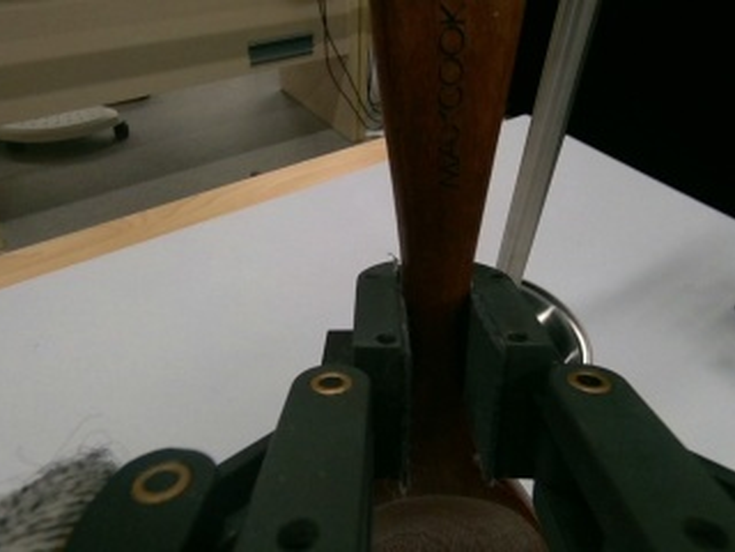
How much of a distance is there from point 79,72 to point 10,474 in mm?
1259

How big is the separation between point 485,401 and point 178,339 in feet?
1.077

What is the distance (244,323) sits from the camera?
382 mm

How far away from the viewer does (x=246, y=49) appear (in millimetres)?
1465

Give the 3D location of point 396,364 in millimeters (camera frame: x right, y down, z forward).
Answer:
(5, 14, 78)

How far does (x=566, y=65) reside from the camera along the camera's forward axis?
243 mm

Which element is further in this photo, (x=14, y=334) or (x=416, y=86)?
(x=14, y=334)

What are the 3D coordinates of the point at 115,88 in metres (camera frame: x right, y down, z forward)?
(-0.664, -0.495, 1.323)

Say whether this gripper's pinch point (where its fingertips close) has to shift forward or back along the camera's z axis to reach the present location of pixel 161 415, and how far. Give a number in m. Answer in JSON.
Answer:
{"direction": "forward", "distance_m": 0.210}

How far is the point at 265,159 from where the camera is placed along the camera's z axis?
1.756m

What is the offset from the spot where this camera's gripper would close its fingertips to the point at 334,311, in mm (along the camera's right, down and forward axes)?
(-38, 20, 279)

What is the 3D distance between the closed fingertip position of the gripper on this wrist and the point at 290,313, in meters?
0.286

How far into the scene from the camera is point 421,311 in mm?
94

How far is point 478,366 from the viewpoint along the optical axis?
0.286ft

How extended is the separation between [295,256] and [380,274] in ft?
1.114

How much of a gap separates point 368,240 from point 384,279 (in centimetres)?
35.6

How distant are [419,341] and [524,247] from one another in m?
0.240

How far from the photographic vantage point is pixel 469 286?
0.093m

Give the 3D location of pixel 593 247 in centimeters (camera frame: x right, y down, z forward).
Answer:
(21.0, -2.7, 45.7)

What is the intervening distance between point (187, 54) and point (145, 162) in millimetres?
486

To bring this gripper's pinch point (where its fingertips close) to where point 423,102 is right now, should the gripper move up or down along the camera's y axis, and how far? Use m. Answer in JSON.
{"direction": "up", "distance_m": 0.032}

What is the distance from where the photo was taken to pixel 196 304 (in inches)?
15.50

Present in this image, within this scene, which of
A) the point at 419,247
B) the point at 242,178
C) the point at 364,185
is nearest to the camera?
the point at 419,247

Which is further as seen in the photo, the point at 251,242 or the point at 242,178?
the point at 242,178

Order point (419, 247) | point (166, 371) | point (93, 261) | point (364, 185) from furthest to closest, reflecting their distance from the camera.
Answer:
point (364, 185), point (93, 261), point (166, 371), point (419, 247)

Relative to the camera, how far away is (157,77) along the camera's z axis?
4.485 ft

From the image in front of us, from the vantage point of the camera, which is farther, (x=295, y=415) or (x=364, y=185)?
(x=364, y=185)
